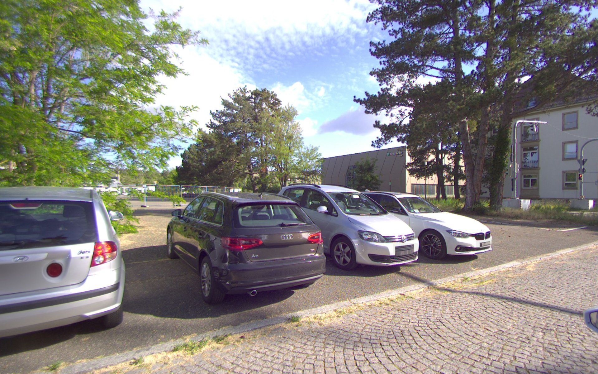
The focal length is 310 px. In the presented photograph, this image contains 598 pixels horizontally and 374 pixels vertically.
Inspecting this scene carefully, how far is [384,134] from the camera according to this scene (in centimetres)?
1993

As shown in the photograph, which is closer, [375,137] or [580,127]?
[375,137]

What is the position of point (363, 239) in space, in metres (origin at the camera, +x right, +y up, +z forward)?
(1.15, -0.90, 5.70)

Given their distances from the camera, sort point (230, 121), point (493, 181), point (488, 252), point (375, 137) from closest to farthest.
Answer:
1. point (488, 252)
2. point (493, 181)
3. point (375, 137)
4. point (230, 121)

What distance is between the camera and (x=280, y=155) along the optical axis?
142ft

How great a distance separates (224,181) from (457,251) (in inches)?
1706

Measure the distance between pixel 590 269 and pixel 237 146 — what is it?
45.5m

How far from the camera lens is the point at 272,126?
171ft

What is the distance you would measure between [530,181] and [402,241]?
164 ft

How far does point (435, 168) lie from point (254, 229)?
42.2m

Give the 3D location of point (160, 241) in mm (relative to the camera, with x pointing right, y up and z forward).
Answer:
(-3513, -1257, 7647)

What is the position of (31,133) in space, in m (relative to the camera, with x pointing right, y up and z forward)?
(-4.98, 0.99, 5.66)

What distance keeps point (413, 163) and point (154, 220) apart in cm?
4113

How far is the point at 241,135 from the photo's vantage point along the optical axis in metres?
48.8

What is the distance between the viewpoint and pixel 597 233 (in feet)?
37.1

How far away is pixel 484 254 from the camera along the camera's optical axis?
7.49 meters

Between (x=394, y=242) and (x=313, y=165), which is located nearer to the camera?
(x=394, y=242)

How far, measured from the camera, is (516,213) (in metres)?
17.5

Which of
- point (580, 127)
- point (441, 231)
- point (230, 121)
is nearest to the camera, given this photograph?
point (441, 231)

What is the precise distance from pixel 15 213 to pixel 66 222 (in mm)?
515

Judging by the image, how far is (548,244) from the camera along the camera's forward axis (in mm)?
8959

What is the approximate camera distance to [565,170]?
4002cm

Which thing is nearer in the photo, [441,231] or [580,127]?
[441,231]
